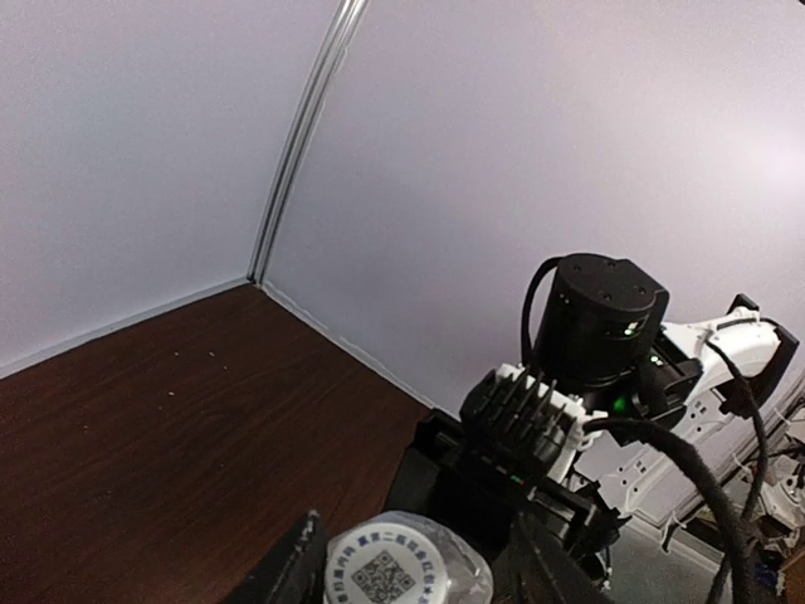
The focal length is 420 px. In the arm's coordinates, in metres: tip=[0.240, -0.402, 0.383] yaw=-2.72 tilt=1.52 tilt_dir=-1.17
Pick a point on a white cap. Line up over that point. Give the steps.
White cap: pixel (384, 563)
Where the gripper would land: (418, 533)
Error right in the image ≈ -0.008 m
Error up in the image ≈ -0.010 m
Image right, in the arm's axes = (cos(yaw), sin(yaw)) = (cos(-2.72), sin(-2.72)) = (-0.912, -0.409)
Image up, in the arm's axes = (-sin(yaw), cos(yaw)) = (0.409, -0.912)
Move = error right × image right + error up × image up = -0.008 × (-0.912, -0.409) + (-0.010) × (0.409, -0.912) = (0.003, 0.012) m
Target = tip + move = (0.240, -0.402) + (0.003, 0.012) = (0.243, -0.390) m
Length of the move = √(0.003² + 0.012²) = 0.012 m
Lined up to begin with (within 0.02 m)? 0.012 < 0.02, so yes
